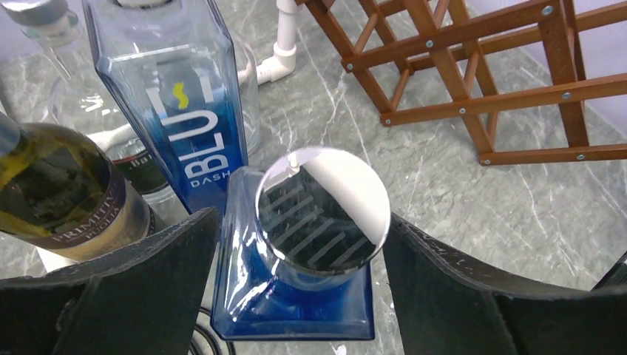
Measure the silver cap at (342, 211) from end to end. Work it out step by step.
True size ≈ 3.4 cm
Endpoints: (256, 211), (390, 211)
Apparent size = 390 - 256 = 134 px
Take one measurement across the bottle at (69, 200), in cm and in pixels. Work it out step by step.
True size ≈ 7.8 cm
Endpoints: (51, 250), (92, 142)
Apparent size = sqrt((92 - 51)^2 + (250 - 142)^2) = 116 px
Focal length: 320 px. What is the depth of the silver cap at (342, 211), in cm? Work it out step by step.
Distance from the camera = focal length * true size / apparent size = 320 * 3.4 / 134 = 8.1 cm
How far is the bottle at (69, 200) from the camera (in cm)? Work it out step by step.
Distance from the camera = focal length * true size / apparent size = 320 * 7.8 / 116 = 21.5 cm
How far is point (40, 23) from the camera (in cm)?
19.7
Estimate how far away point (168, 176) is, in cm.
22.0
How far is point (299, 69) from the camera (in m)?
0.52
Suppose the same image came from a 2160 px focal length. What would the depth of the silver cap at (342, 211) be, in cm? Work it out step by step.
Distance from the camera = focal length * true size / apparent size = 2160 * 3.4 / 134 = 54.8 cm
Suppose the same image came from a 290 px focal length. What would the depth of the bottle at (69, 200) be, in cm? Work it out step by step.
Distance from the camera = focal length * true size / apparent size = 290 * 7.8 / 116 = 19.5 cm
